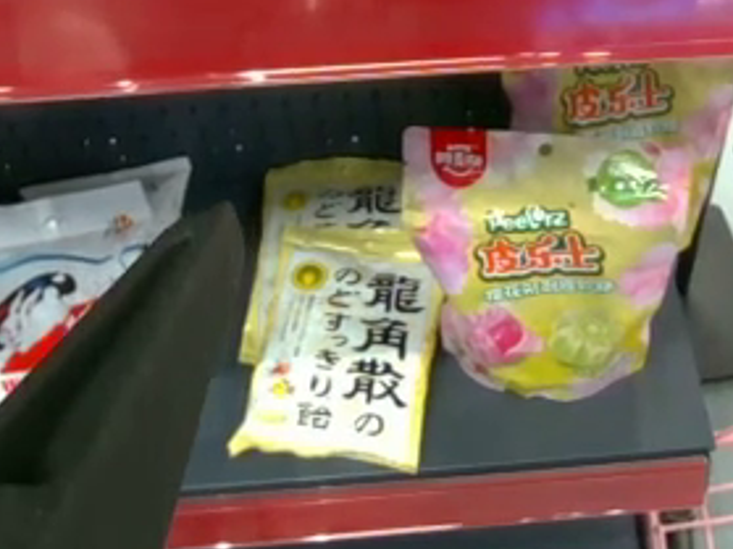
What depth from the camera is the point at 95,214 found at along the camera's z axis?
691mm

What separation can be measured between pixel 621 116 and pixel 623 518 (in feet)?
1.853

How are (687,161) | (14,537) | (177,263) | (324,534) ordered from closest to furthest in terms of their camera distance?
(14,537), (177,263), (687,161), (324,534)

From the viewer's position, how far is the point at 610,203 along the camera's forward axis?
504 mm

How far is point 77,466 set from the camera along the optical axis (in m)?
0.082

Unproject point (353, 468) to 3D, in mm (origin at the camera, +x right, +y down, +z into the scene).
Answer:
(-6, 135, 607)

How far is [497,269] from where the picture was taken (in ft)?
1.798

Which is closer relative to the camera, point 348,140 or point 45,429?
point 45,429

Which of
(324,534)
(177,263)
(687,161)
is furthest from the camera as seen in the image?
(324,534)

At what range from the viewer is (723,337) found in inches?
46.10

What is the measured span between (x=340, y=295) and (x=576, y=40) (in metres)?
0.415

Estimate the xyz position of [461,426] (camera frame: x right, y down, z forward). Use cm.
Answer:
(7.1, 11.1, 62.4)

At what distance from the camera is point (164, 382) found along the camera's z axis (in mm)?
101

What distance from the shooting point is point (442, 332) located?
64.2cm

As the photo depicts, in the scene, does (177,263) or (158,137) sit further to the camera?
(158,137)

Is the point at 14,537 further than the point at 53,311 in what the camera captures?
No

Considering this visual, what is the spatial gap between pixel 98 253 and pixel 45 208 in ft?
0.175

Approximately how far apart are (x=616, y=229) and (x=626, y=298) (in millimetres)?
64

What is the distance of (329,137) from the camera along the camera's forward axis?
0.729 metres

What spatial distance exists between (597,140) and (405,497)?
0.285 metres

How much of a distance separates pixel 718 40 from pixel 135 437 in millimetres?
240

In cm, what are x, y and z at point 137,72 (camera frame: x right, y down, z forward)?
(-6.8, -6.2, 27.5)

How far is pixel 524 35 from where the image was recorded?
0.264 meters
